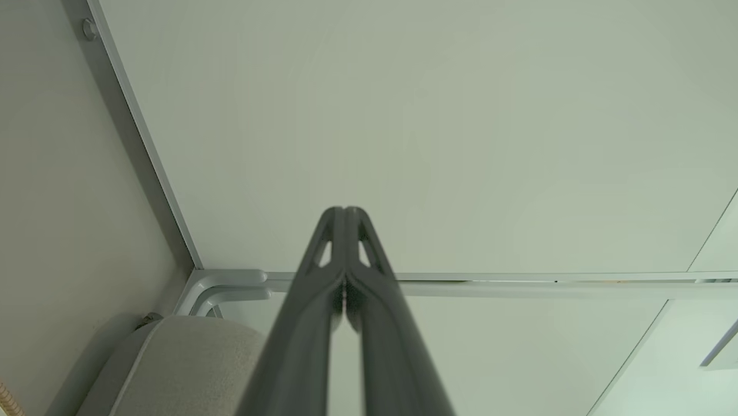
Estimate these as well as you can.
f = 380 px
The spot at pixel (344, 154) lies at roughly 75.0 centimeters from the camera.
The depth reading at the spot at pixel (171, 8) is 61.0 centimeters.
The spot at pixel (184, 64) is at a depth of 65.7 centimeters.
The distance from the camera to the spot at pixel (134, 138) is 81.5 centimeters.
